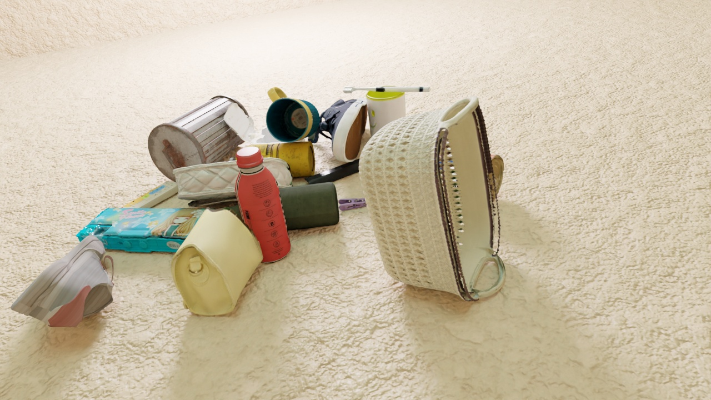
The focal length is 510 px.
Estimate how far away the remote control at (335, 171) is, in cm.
99.8
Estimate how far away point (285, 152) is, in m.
0.973
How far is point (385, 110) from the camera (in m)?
1.060
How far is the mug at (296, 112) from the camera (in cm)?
99.3
